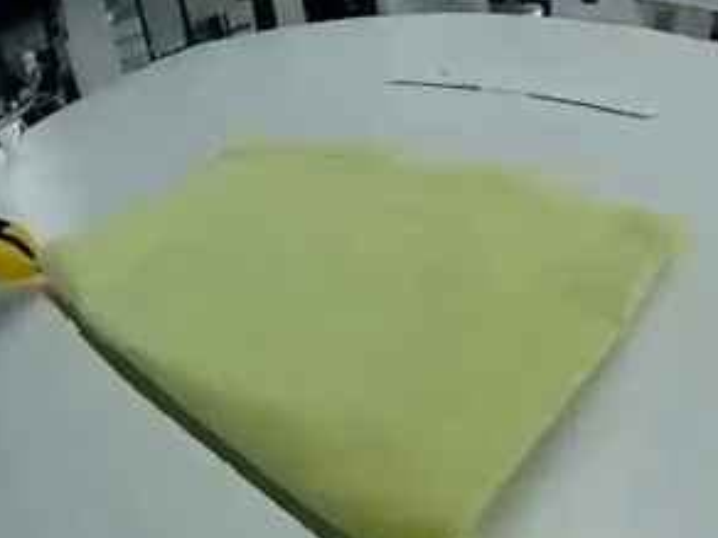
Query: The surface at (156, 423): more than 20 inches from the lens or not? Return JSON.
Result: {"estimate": false}
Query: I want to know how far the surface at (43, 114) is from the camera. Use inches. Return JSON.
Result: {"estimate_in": 187.1}
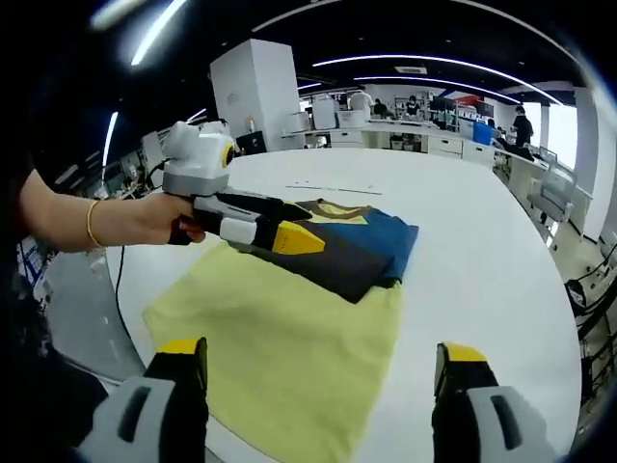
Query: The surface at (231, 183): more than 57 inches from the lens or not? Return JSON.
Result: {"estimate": false}
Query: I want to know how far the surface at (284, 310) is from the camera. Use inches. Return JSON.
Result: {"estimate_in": 9.4}
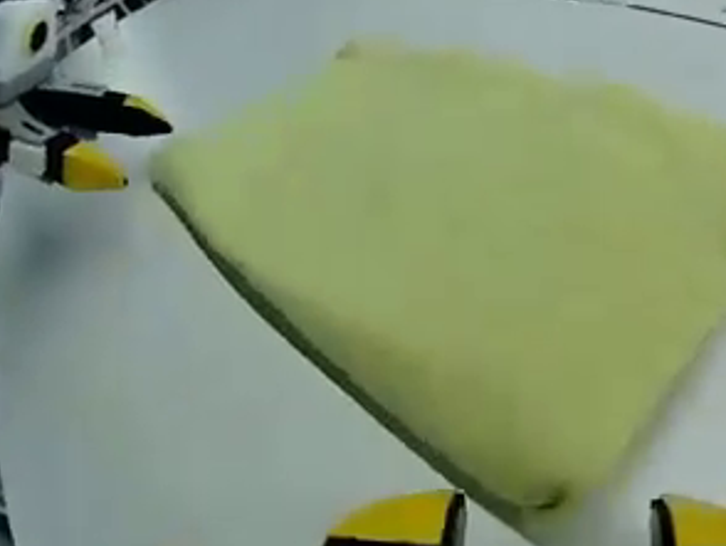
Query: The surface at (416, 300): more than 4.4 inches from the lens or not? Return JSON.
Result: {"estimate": true}
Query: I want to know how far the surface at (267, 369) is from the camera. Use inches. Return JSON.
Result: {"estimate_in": 7.9}
